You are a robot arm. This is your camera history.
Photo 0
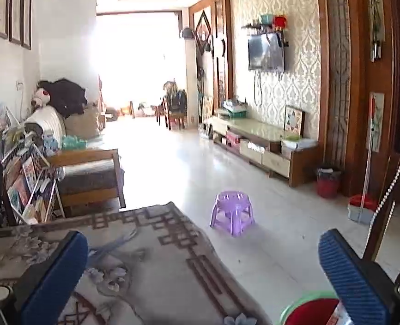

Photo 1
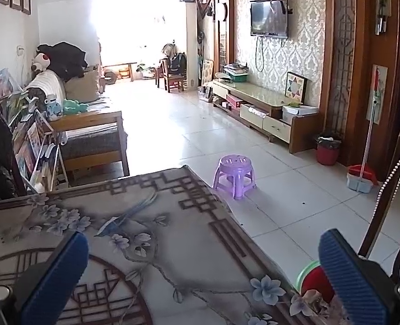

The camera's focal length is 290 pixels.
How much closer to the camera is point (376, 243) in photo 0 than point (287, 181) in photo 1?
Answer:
1.65 meters
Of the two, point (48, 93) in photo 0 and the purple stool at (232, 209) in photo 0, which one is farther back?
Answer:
point (48, 93) in photo 0
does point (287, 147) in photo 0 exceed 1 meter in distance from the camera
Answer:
yes
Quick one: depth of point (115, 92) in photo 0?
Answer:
5.02 meters
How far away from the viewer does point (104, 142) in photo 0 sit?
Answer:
2.88 meters
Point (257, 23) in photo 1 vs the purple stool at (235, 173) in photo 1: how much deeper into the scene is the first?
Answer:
1.16 meters
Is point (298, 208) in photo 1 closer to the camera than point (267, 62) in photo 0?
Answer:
yes
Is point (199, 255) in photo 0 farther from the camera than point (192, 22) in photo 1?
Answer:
no
